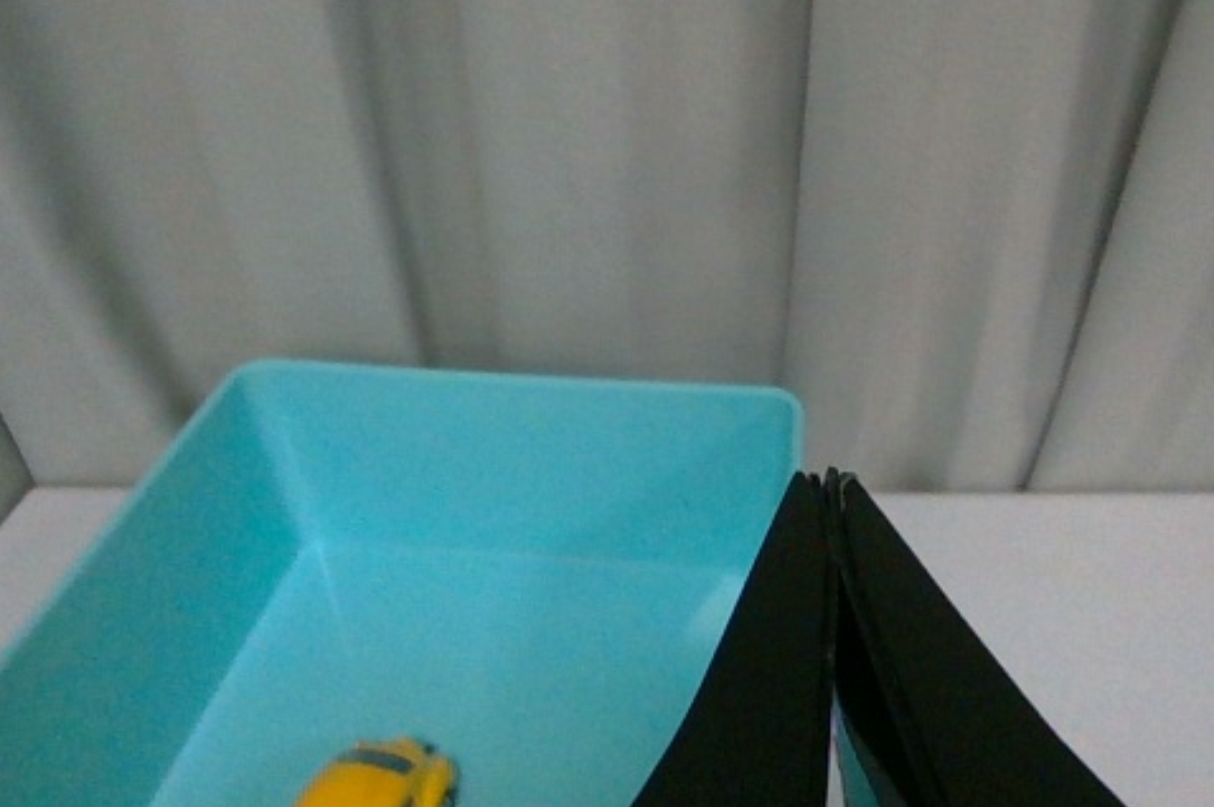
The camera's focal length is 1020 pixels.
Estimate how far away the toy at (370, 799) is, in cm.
35.6
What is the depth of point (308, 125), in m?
0.383
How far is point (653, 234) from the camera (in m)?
0.422
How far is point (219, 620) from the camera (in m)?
0.417
